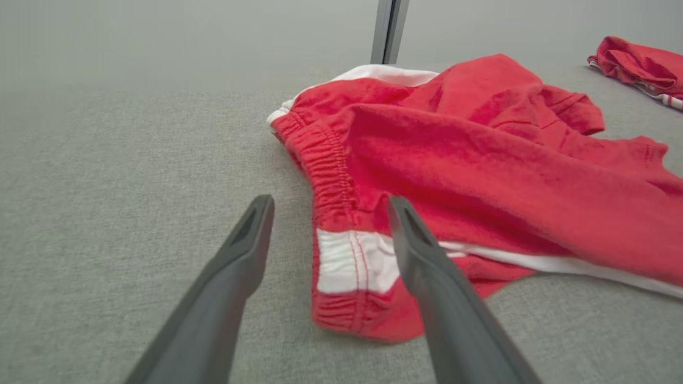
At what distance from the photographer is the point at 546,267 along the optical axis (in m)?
0.153

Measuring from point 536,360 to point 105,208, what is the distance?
24.0 cm

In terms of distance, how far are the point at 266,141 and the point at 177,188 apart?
7.1 cm

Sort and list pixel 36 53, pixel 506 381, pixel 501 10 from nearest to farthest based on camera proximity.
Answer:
1. pixel 506 381
2. pixel 36 53
3. pixel 501 10

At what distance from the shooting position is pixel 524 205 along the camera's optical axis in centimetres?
14.4

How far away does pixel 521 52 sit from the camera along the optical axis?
0.725 meters

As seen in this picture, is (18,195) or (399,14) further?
(399,14)

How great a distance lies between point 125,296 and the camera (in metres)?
0.138

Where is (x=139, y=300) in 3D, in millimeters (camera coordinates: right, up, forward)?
(-94, -50, 137)

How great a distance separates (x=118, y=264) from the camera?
0.489 feet

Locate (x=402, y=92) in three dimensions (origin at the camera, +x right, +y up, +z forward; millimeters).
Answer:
(48, 77, 229)

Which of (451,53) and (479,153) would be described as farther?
(451,53)

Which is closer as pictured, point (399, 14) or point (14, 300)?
point (14, 300)

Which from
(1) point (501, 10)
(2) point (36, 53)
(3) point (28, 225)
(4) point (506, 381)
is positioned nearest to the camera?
(4) point (506, 381)

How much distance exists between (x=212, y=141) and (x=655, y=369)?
289mm

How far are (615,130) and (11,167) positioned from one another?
1.629 feet

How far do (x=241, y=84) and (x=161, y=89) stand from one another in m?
0.080

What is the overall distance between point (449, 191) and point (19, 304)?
208mm

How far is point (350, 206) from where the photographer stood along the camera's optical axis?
129 mm

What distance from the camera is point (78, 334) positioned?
0.125 meters

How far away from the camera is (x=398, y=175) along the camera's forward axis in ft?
0.475

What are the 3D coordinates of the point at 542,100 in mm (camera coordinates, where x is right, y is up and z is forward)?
(145, 66, 211)

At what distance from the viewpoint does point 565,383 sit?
0.128 metres
